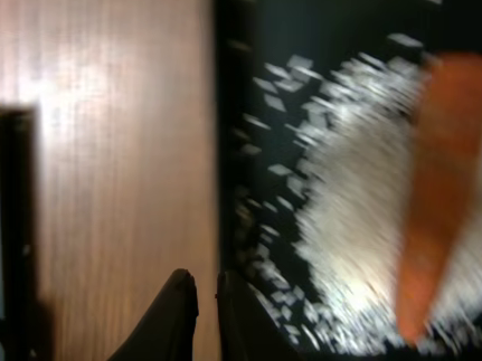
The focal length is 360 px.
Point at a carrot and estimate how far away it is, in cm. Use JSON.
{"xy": [459, 94], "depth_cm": 15.7}
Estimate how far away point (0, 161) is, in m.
0.168
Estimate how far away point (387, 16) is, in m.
0.154
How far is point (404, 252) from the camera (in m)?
0.179
